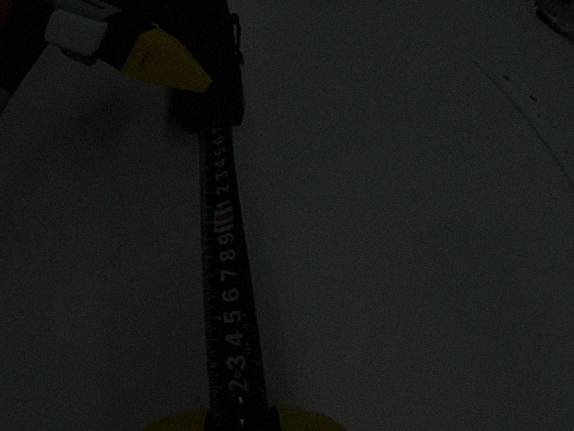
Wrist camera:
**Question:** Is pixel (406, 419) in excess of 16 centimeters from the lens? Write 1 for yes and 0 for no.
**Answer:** 0

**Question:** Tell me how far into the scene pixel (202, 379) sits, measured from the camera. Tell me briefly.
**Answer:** Maybe 12.3 centimeters.

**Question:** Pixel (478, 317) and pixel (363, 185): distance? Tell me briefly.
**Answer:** Estimated: 9.5 centimeters.

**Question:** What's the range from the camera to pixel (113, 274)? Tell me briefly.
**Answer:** About 15.3 centimeters from the camera.

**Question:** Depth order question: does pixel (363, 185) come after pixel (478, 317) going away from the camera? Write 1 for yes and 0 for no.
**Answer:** 1

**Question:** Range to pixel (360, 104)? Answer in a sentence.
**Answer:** I'd estimate 21.3 centimeters.

